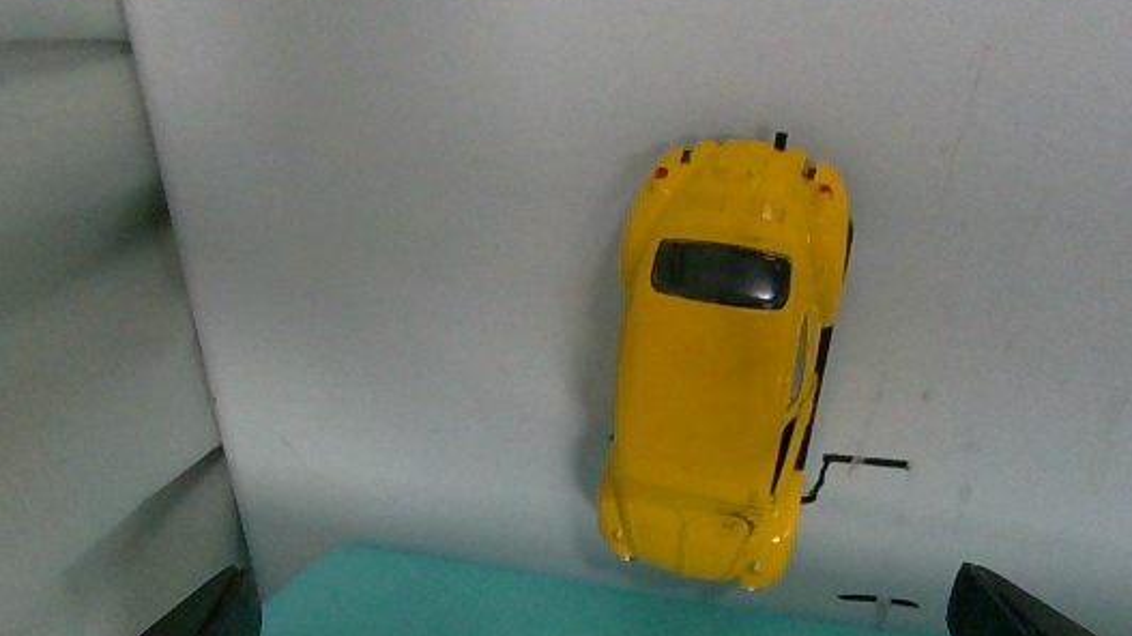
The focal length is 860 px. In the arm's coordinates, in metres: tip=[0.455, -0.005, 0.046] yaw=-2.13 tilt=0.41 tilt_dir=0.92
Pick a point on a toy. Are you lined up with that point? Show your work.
Toy: pixel (739, 230)
Where the gripper would land: (719, 330)
Error right in the picture ≈ 0.000 m
Error up in the picture ≈ 0.017 m
Picture right, in the arm's axes = (cos(yaw), sin(yaw)) = (cos(-2.13), sin(-2.13)) = (-0.531, -0.848)
Picture up, in the arm's axes = (-sin(yaw), cos(yaw)) = (0.848, -0.531)
Move = error right × picture right + error up × picture up = 0.000 × (-0.531, -0.848) + 0.017 × (0.848, -0.531) = (0.014, -0.009) m
Goal = tip + move = (0.455, -0.005) + (0.014, -0.009) = (0.469, -0.014) m
Length of the move = √(0.014² + (-0.009)²) = 0.017 m
Lined up (within 0.02 m)? 0.017 < 0.02, so yes
